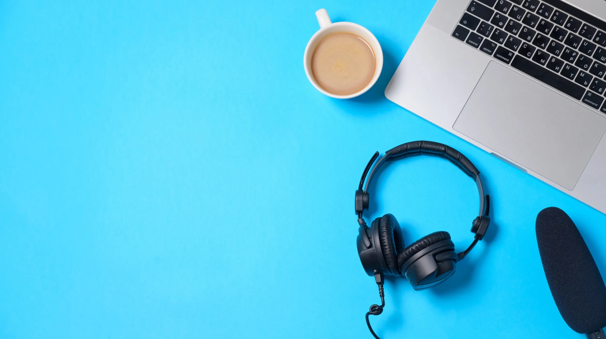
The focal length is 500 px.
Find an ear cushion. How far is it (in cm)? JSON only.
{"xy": [391, 241], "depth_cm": 55.9}
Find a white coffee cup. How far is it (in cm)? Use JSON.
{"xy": [337, 28], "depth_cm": 60.9}
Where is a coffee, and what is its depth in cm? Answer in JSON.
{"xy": [343, 63], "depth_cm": 61.5}
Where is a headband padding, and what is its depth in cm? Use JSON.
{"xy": [434, 152], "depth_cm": 59.8}
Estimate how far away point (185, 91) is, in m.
0.69
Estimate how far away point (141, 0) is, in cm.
70.3
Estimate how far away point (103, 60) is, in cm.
70.4
